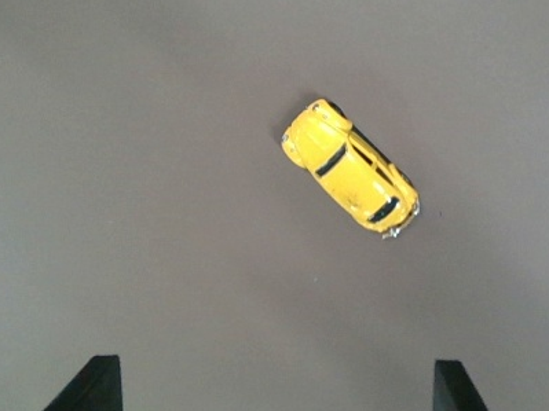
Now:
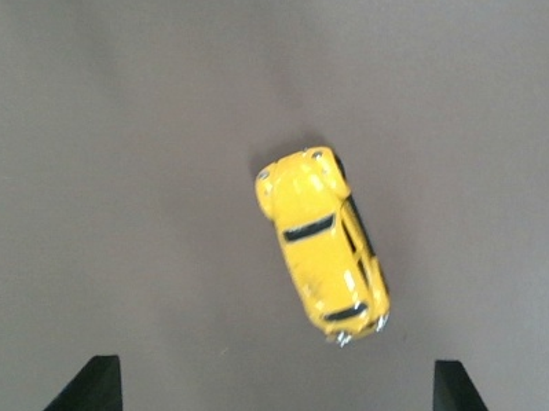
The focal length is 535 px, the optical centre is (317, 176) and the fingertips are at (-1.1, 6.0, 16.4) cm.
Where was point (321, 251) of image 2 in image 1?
[346, 172]
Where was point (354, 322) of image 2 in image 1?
[394, 214]
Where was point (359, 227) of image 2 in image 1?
[369, 145]
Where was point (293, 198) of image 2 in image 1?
[313, 145]
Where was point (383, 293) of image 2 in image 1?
[407, 185]
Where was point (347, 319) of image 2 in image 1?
[388, 214]
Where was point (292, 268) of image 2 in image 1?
[331, 193]
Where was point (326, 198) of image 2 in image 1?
[336, 135]
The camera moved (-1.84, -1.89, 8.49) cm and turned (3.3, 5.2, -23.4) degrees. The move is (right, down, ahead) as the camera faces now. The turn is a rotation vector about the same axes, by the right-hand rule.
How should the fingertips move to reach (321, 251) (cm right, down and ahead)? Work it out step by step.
Match in image 1: (346, 172)
Lens distortion: small
Corrected for the turn = (346, 172) rotated by (-3.3, -5.2, 23.4) degrees = (292, 204)
Parallax in y = 204 - 251 = -47 px
Pixels from centre = 204 - 176 = 28 px
Depth = (focal length * move down - pixels from centre * move ahead) / parallax = (535 * (-1.89) - 28 * 8.49) / (-47) = (-1011.15 - 237.72) / (-47) = -1248.87 / (-47) = 26.6 cm
Right of the camera = (x - centre x) * depth / focal length = (321 - 317) * 26.6 / 535 = 0.2 cm
Down from the camera = (y - centre y) * depth / focal length = (251 - 176) * 26.6 / 535 = 3.7 cm
From the fingertips = (right, down, depth) - fingertips = (0.2, 3.7, 26.6) - (-1.1, 6.0, 16.4) = (1.3, -2.3, 10.2) cm
Is that point where the fingertips would close? no
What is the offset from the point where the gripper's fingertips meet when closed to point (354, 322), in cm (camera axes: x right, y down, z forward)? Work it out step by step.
Match in image 1: (394, 214)
Lens distortion: small
Corrected for the turn = (394, 214) rotated by (-3.3, -5.2, 23.4) degrees = (319, 262)
Parallax in y = 262 - 322 = -60 px
Pixels from centre = 262 - 176 = 86 px
Depth = (focal length * move down - pixels from centre * move ahead) / parallax = (535 * (-1.89) - 86 * 8.49) / (-60) = (-1011.15 - 730.14) / (-60) = -1741.29 / (-60) = 29.0 cm
Right of the camera = (x - centre x) * depth / focal length = (354 - 317) * 29.0 / 535 = 2.0 cm
Down from the camera = (y - centre y) * depth / focal length = (322 - 176) * 29.0 / 535 = 7.9 cm
From the fingertips = (right, down, depth) - fingertips = (2.0, 7.9, 29.0) - (-1.1, 6.0, 16.4) = (3.1, 1.9, 12.6) cm
Is that point where the fingertips would close? no
